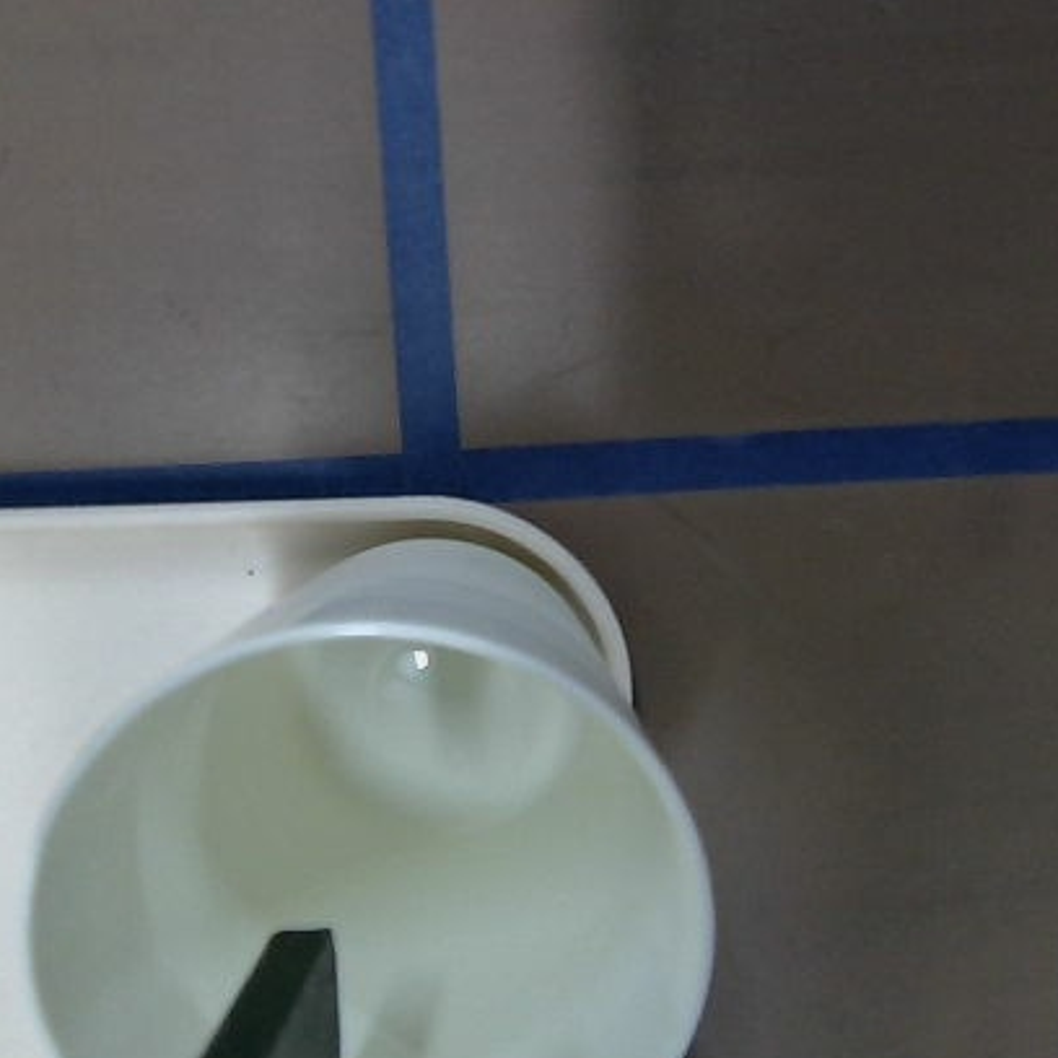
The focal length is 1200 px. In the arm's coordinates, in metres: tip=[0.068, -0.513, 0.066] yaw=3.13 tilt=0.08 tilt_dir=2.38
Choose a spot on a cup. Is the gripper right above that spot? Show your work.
Cup: at (411, 763)
Where the gripper would land: (668, 769)
Error right in the image ≈ -0.047 m
Error up in the image ≈ 0.004 m
Image right, in the arm's axes = (cos(yaw), sin(yaw)) = (cos(3.13), sin(3.13)) = (-1.000, 0.012)
Image up, in the arm's axes = (-sin(yaw), cos(yaw)) = (-0.012, -1.000)
Move = error right * image right + error up * image up = -0.047 * (-1.000, 0.012) + 0.004 * (-0.012, -1.000) = (0.047, -0.005) m
Target = tip + move = (0.068, -0.513) + (0.047, -0.005) = (0.115, -0.518) m
Distance to move = sqrt(0.047^2 + (-0.005)^2) = 0.047 m
Lined up (within 0.02 m)? 0.047 >= 0.02, so no
